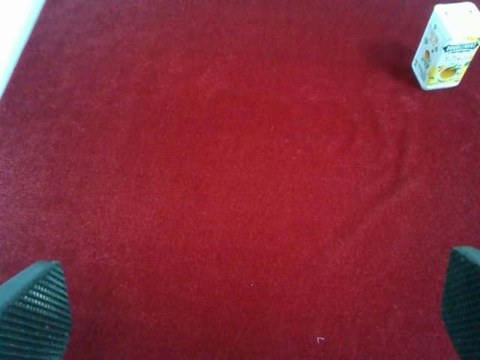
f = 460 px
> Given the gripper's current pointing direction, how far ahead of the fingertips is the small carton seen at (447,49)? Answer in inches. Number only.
14.0
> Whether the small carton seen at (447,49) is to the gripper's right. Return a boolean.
true
